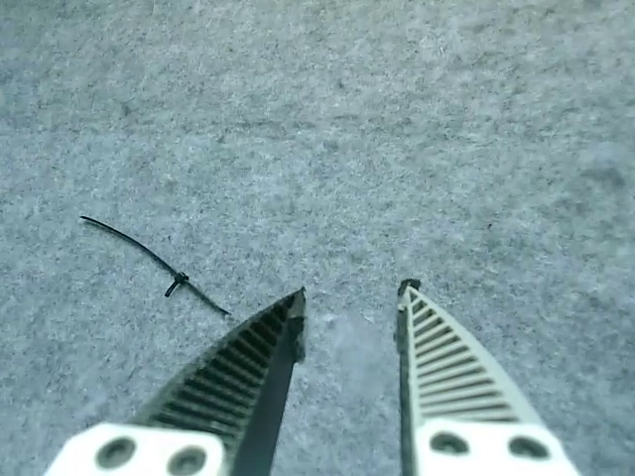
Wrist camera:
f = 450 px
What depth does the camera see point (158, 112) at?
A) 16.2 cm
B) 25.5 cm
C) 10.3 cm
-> B
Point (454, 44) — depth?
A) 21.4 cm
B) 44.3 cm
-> A
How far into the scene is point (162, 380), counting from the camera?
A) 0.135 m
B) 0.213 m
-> B
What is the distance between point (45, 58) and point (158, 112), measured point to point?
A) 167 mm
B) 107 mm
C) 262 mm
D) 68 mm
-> B
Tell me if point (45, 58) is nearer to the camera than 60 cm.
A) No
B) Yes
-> B
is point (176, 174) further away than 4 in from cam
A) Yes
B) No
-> A
